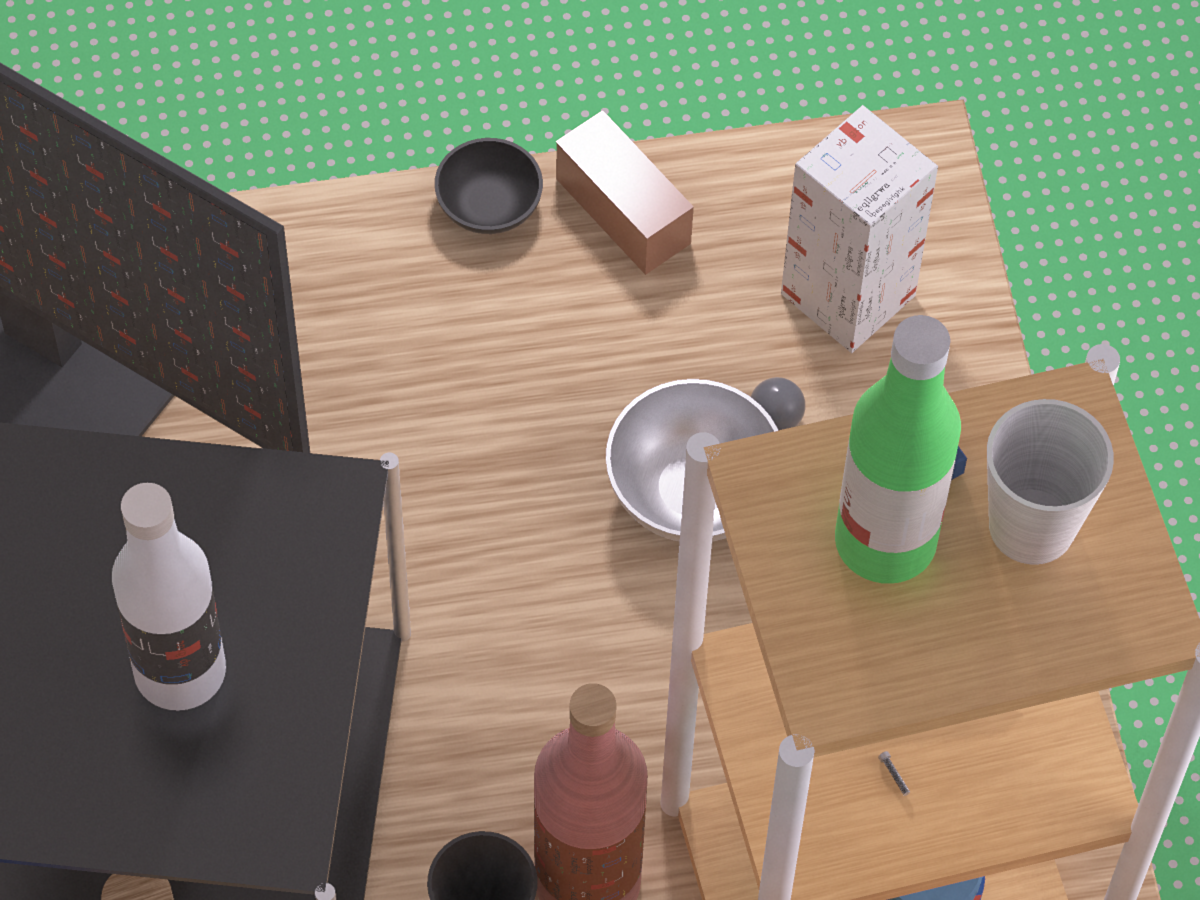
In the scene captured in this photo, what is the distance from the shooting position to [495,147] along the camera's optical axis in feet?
9.49

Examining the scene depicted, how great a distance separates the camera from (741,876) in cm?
261.3

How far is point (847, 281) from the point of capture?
275.8 cm

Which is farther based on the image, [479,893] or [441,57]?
[441,57]

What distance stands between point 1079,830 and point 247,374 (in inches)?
26.26

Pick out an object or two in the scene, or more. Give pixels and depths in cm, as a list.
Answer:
- bottle [590, 806]: 243.3 cm
- bolt [893, 772]: 236.1 cm

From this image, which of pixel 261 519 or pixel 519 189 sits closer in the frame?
pixel 261 519

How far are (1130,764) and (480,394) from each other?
90.0 cm

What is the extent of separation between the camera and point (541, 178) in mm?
2872

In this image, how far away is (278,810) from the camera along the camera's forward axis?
2.36 m

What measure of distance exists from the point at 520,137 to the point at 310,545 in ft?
4.40

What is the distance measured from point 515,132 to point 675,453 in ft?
3.32

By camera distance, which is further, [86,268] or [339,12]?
[339,12]

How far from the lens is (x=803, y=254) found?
9.131ft

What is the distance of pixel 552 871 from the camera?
2.54 metres

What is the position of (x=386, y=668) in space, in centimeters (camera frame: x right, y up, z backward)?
(-15.6, -16.0, -269.7)

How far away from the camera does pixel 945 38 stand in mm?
3795

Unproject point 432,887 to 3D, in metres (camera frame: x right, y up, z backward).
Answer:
(-0.114, -0.299, -2.521)
